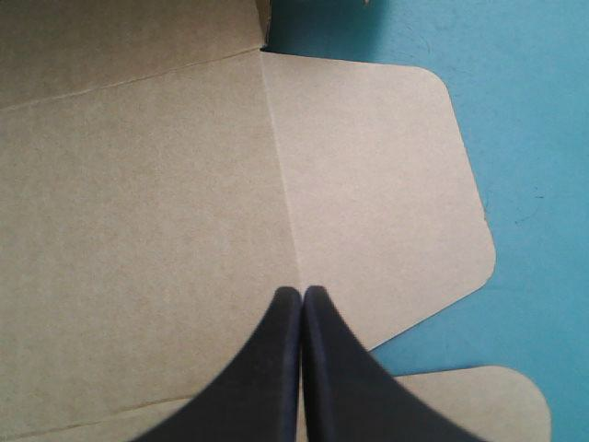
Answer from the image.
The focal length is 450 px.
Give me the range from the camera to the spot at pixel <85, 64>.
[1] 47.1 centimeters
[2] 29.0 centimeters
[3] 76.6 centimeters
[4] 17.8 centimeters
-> 2
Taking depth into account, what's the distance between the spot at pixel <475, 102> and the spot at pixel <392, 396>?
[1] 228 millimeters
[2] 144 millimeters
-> 1
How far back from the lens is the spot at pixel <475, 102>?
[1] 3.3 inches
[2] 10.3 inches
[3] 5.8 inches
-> 2
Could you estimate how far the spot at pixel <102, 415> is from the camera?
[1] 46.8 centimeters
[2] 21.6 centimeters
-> 2
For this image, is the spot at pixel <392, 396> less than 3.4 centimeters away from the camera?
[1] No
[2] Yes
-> 1
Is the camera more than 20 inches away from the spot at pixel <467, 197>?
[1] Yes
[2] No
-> 2
